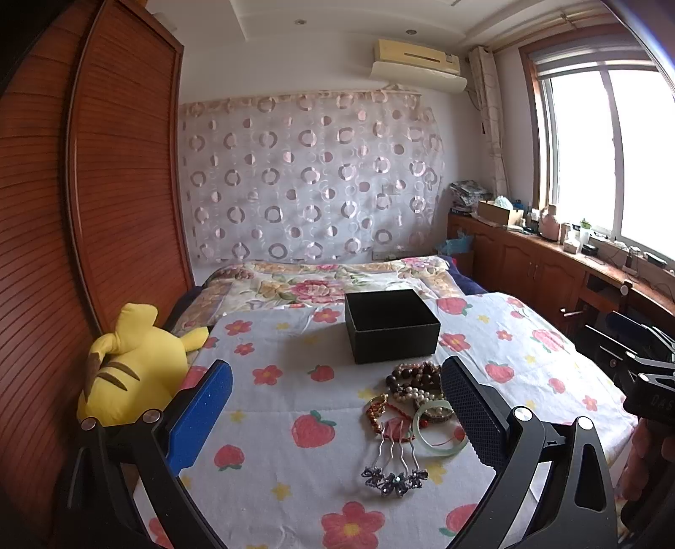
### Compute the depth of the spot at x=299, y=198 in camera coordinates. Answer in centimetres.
Roughly 206.0 cm.

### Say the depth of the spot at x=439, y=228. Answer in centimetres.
The depth is 227.9 cm.

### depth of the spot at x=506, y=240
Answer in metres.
Maybe 1.527 m.

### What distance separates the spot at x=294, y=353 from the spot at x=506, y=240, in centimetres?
I'd say 174.6 cm.

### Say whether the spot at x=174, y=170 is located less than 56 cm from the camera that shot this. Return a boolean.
False

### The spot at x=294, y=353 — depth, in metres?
The camera is 0.396 m from the spot at x=294, y=353.

